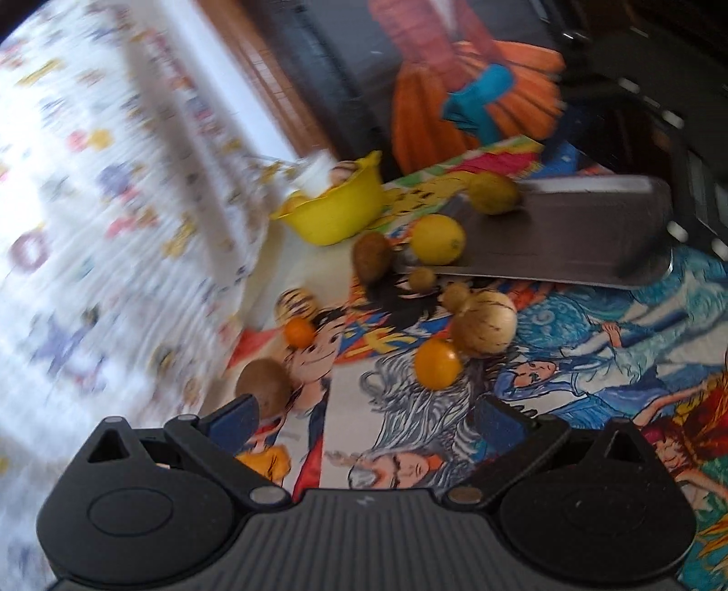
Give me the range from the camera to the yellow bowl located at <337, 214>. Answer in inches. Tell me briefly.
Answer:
The camera is 20.1 inches from the yellow bowl located at <337, 214>.
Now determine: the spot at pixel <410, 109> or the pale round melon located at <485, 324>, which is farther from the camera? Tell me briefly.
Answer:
It would be the spot at pixel <410, 109>.
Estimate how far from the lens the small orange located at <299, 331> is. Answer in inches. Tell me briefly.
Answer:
It's about 13.9 inches away.
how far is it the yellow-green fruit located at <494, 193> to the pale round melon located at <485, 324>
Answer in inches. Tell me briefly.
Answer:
It comes to 8.5 inches.
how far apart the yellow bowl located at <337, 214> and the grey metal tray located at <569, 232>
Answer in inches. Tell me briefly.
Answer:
It comes to 13.5 inches.
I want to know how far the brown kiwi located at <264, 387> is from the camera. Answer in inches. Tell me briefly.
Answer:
About 11.0 inches from the camera.
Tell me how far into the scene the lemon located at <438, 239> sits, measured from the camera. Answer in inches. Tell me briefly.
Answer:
Roughly 13.0 inches from the viewpoint.
